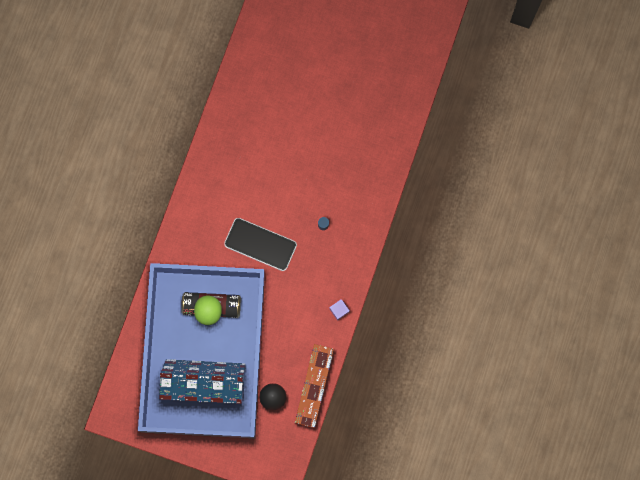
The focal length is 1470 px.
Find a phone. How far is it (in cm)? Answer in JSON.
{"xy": [260, 244], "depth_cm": 343.5}
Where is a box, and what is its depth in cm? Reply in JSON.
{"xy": [314, 386], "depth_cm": 334.7}
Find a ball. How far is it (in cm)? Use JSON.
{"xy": [272, 397], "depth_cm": 331.6}
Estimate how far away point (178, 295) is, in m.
3.416
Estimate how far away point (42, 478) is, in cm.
401.9
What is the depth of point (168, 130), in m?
4.201
